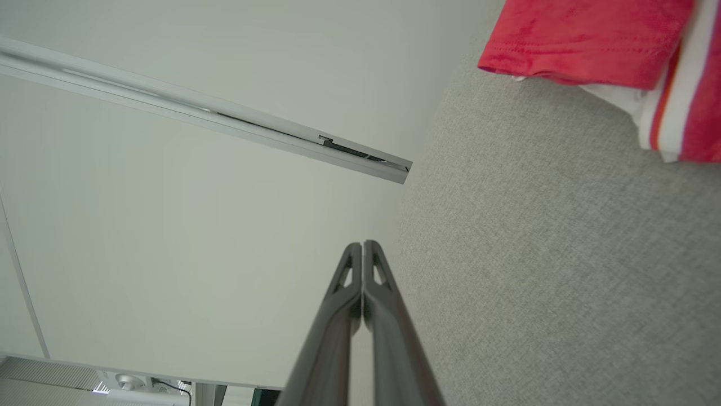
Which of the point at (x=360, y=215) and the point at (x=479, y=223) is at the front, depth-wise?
Should be the point at (x=479, y=223).

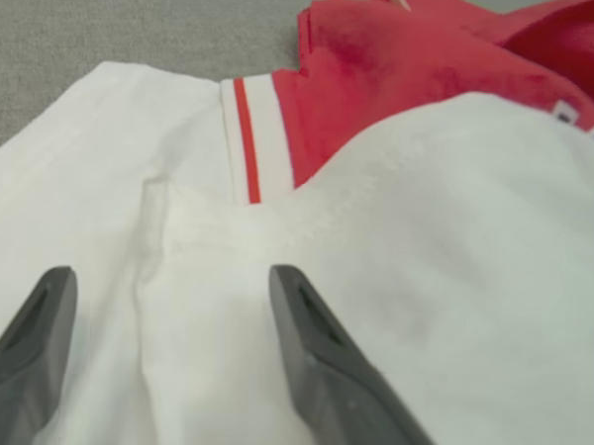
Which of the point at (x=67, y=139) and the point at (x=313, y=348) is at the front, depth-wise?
Should be the point at (x=313, y=348).

